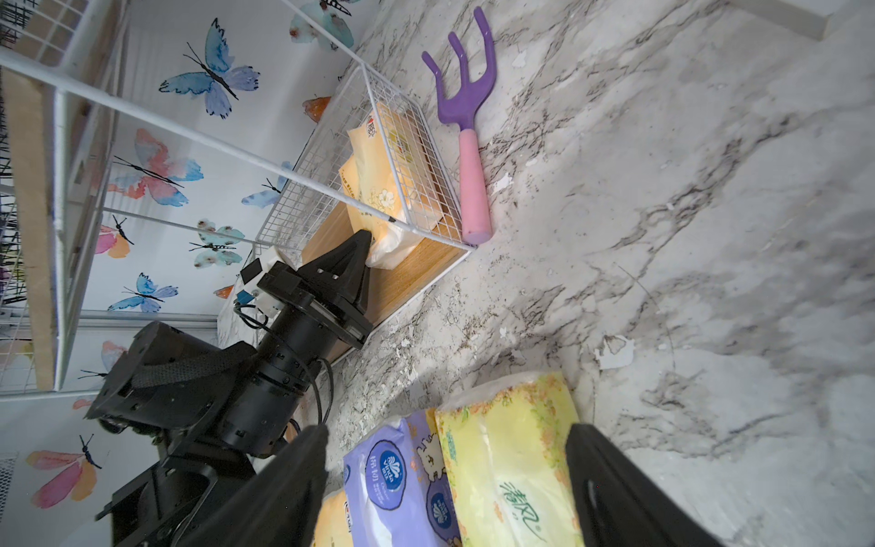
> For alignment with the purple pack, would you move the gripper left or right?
left
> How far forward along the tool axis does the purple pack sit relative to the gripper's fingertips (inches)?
2.9
